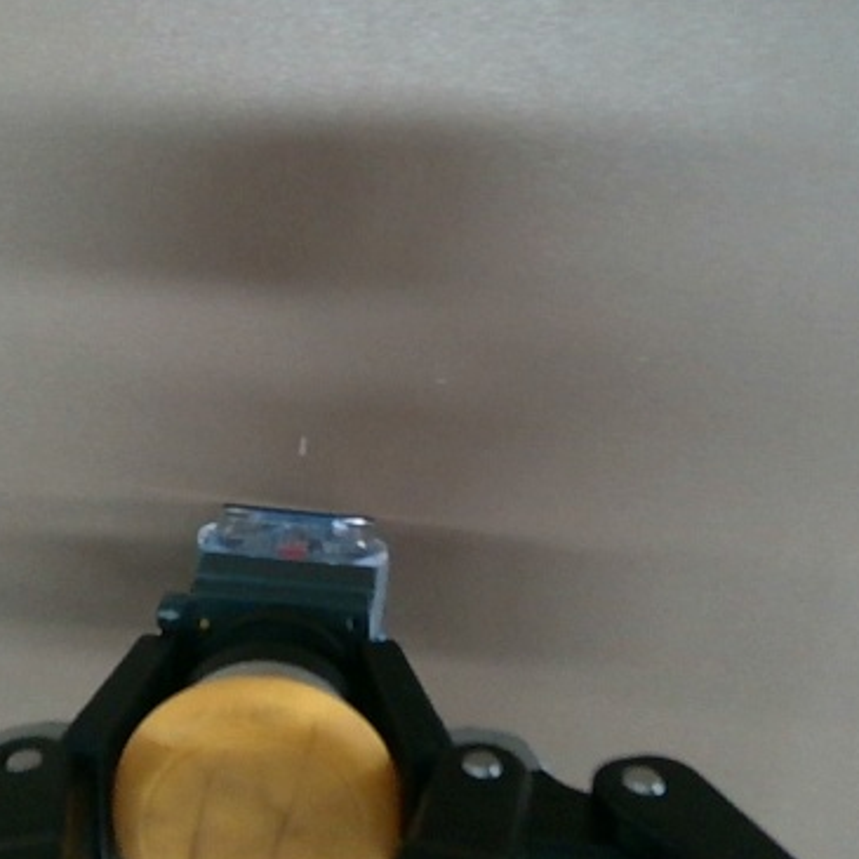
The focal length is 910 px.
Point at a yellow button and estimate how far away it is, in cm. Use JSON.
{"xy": [252, 780], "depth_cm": 11.8}
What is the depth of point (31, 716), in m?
0.20
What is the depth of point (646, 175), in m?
0.17
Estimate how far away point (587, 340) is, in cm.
17.8
